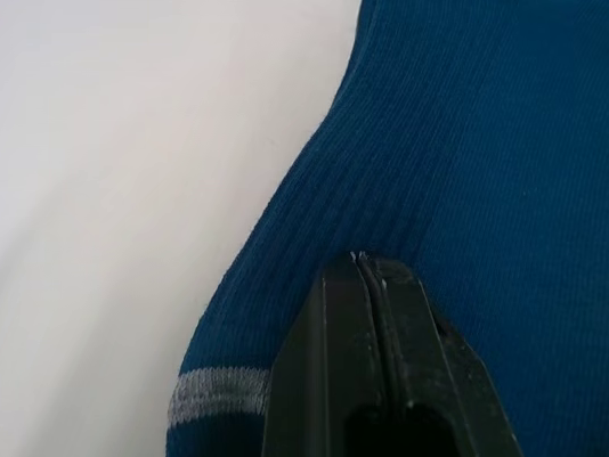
In the real scene, the surface at x=181, y=425 and the blue sock at x=489, y=143 are separated by 9.1 cm, point to point.
Looking through the camera, the blue sock at x=489, y=143 is about 10.8 cm away.
The depth of the surface at x=230, y=423 is 7.6 cm.
By my estimate, the surface at x=453, y=168 is 10.5 cm from the camera.
Seen from the camera, the surface at x=594, y=360 lies at a depth of 8.5 cm.
Of the surface at x=389, y=212 and the surface at x=181, y=425, the lower depth value goes to the surface at x=181, y=425.
